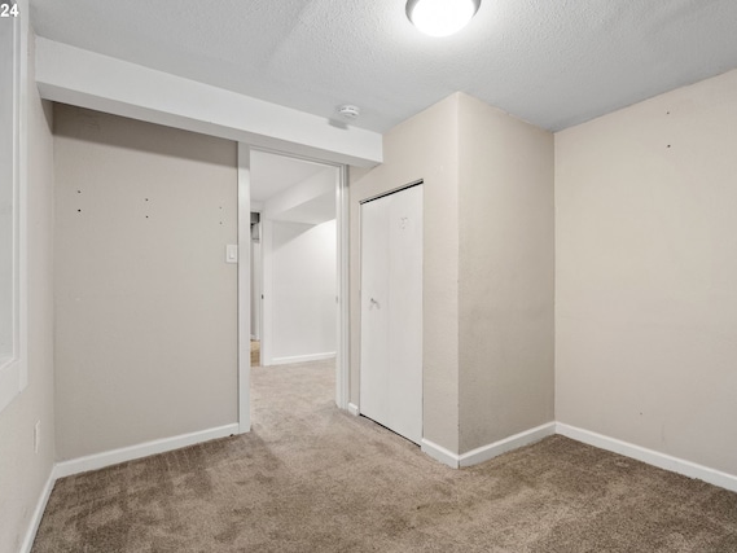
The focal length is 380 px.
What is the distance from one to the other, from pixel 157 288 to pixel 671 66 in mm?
3331

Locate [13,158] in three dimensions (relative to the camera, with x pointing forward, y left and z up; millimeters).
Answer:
(1463, 1329, 442)

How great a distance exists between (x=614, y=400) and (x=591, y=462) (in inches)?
18.3

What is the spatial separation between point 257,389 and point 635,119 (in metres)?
4.05

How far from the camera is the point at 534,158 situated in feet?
9.31

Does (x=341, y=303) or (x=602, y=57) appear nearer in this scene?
(x=602, y=57)

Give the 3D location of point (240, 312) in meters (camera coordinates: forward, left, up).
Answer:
(2.88, 0.95, -0.27)

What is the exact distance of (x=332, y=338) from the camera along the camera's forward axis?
234 inches

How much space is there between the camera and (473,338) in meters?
2.43

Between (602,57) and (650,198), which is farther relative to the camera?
(650,198)

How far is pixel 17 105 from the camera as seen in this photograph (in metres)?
1.50

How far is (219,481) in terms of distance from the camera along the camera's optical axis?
2.19 metres

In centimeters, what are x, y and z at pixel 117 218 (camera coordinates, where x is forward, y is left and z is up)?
(247, 159, 37)

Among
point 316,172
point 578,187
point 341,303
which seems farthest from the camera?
point 316,172

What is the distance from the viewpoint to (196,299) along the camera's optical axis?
2724 mm

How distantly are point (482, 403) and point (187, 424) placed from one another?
2.00 meters

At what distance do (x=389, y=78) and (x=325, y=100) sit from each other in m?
0.47

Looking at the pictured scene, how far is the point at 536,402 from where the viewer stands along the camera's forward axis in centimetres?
281

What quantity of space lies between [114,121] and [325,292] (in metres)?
3.76

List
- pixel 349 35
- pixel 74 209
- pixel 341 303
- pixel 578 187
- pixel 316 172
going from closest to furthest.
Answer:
pixel 349 35 < pixel 74 209 < pixel 578 187 < pixel 341 303 < pixel 316 172

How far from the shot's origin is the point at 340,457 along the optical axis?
2495 mm

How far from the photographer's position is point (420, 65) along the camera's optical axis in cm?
209
